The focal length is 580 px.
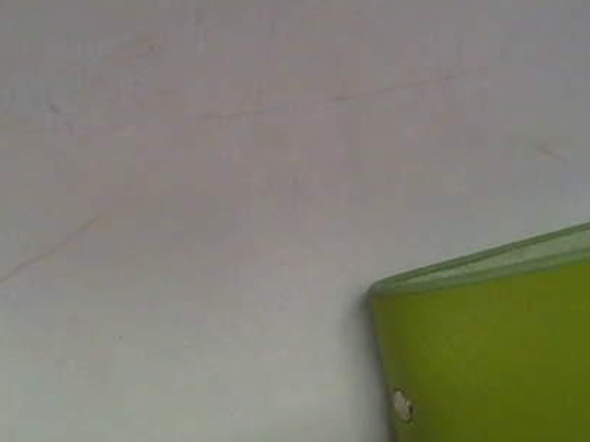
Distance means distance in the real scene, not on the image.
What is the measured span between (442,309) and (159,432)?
0.056 m

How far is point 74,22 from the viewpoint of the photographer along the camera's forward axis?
0.104 meters

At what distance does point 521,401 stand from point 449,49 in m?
0.070

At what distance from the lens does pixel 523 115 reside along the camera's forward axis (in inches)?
4.91

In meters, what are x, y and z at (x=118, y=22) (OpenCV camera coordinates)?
(-0.032, -0.036, 0.106)

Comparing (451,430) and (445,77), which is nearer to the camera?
(451,430)

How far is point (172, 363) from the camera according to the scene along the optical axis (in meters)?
0.105

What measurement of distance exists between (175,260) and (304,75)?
4.3cm

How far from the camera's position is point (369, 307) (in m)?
0.115

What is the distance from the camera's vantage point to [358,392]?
0.113 metres

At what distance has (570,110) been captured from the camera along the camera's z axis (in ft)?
0.418

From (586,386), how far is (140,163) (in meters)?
0.092

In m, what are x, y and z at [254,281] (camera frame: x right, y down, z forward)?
(-0.008, 0.012, 0.110)

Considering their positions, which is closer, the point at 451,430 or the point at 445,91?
the point at 451,430

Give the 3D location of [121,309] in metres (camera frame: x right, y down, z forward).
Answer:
(-0.032, 0.016, 0.104)

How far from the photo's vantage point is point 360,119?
11.6cm

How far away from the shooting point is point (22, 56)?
10.2 centimetres

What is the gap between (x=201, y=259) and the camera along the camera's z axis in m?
0.107

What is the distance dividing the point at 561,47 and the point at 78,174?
0.337ft

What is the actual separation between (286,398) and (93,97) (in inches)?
2.62
